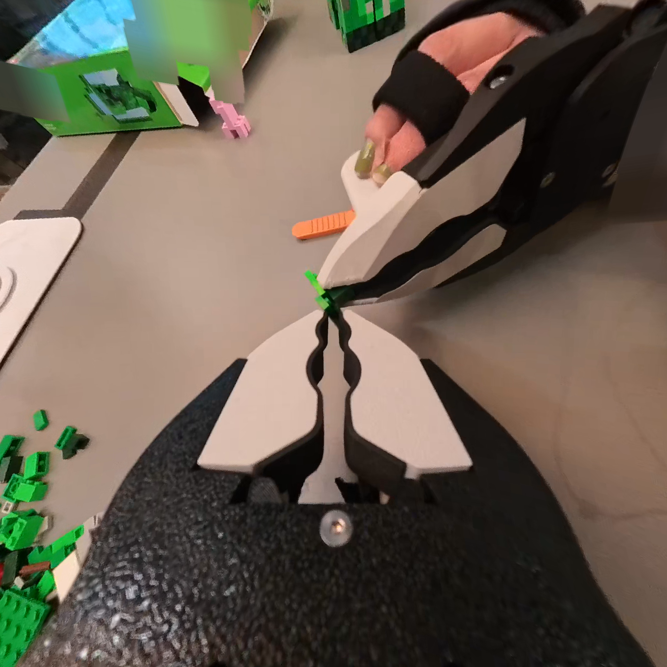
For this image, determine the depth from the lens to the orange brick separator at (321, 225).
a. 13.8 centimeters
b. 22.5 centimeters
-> b
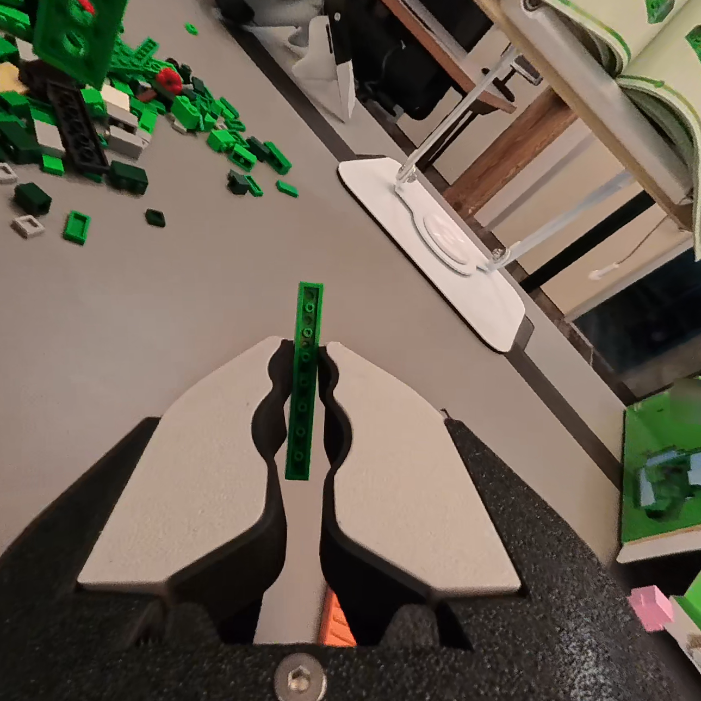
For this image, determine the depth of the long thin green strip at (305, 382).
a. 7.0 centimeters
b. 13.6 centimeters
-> b
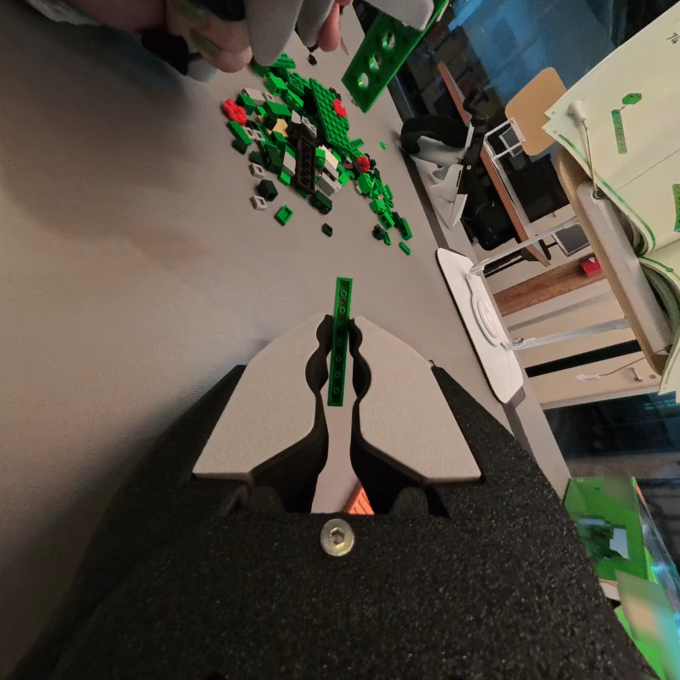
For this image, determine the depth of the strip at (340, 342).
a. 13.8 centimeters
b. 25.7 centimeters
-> a
